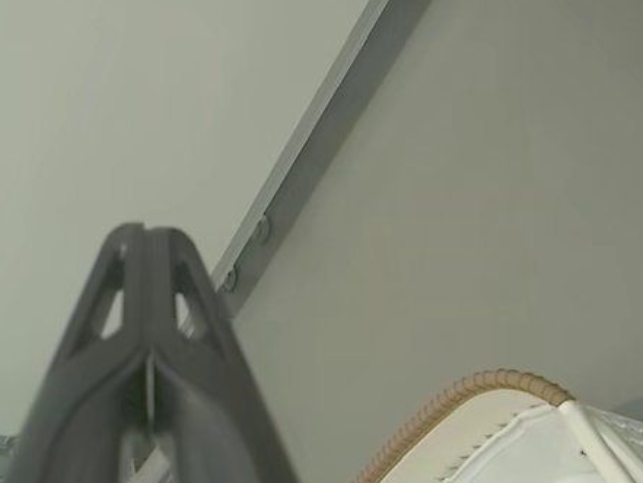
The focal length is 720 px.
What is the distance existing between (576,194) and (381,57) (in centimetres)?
30.3

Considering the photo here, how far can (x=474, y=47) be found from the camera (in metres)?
0.725

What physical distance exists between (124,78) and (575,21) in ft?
1.306

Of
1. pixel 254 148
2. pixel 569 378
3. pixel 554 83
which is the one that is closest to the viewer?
pixel 569 378

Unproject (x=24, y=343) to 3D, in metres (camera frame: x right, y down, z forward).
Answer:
(-0.368, 0.133, 0.856)

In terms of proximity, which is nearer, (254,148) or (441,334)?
(441,334)

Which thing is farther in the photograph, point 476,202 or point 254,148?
point 254,148

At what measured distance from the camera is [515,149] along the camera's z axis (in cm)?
66.5

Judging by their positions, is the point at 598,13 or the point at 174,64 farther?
the point at 174,64

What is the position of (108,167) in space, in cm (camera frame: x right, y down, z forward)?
(-22.6, -7.9, 74.7)

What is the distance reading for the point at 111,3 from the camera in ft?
2.102

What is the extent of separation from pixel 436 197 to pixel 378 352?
161 mm

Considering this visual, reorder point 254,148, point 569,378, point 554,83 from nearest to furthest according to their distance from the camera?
1. point 569,378
2. point 554,83
3. point 254,148

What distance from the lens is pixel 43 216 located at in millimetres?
754

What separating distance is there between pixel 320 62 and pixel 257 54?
0.070 m

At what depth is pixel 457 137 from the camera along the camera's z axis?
0.722 metres

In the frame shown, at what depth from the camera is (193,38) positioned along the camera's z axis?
2.272 feet

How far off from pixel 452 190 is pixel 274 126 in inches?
7.84

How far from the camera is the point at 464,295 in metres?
0.679

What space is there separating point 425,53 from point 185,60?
0.247 metres

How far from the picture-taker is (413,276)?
730 mm

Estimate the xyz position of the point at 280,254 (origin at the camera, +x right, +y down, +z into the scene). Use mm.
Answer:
(-51, 16, 917)

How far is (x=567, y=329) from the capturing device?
597 millimetres
